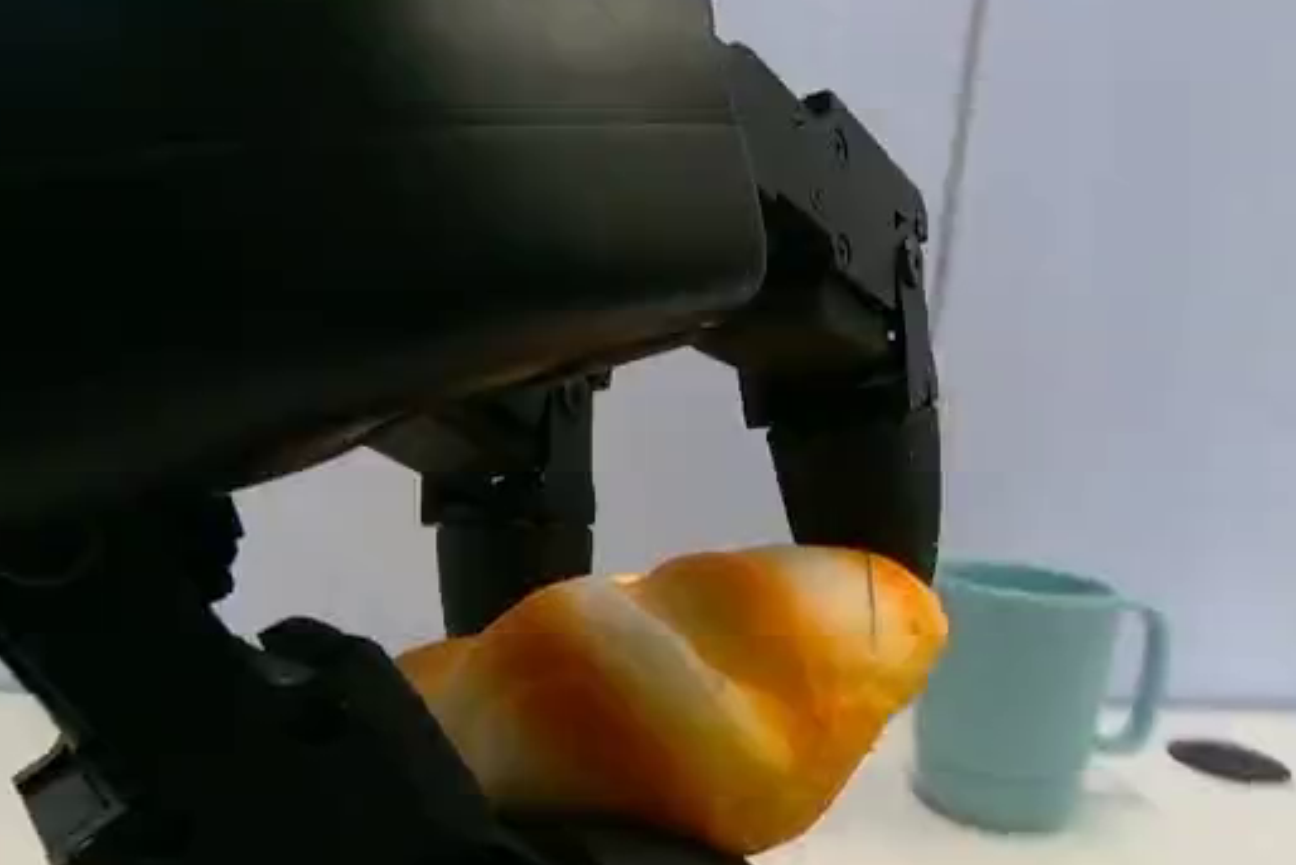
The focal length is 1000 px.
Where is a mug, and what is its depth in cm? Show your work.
Location: (1009, 704)
Edges: (1020, 828), (1059, 574)
Apparent size = sqrt((1059 - 1020)^2 + (828 - 574)^2) = 257 px
True size ≈ 10.0 cm
Distance from the camera = focal length * true size / apparent size = 1000 * 10.0 / 257 = 38.9 cm
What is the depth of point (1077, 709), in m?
0.37
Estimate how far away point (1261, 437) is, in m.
0.54
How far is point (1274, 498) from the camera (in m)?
0.55
